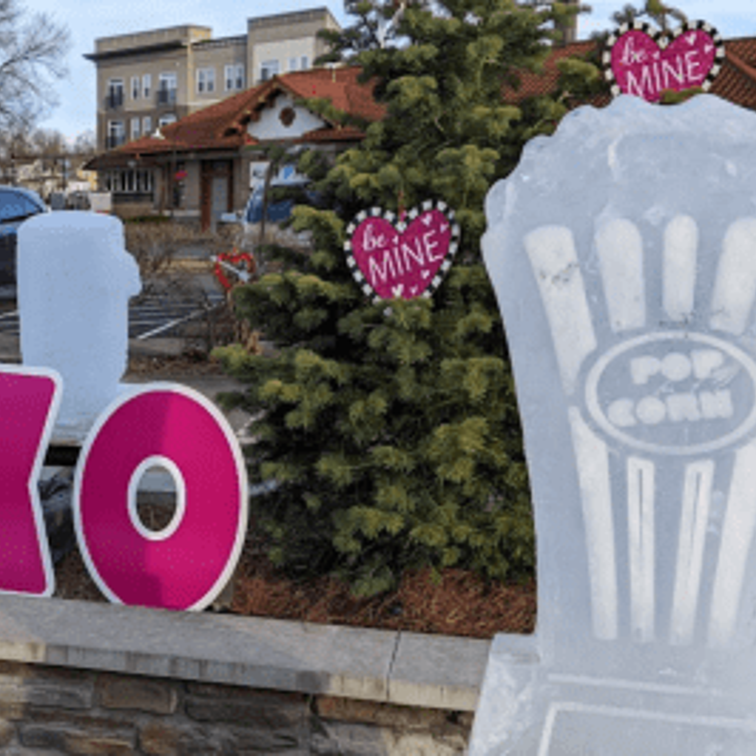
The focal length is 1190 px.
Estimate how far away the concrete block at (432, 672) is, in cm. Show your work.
Edges: (389, 670), (484, 670)
Real span ~ 28.2 cm
Span in the image = 484 - 389 = 95 px
Depth = focal length * real span / span in the image = 1190 * 28.2 / 95 = 353.2 cm
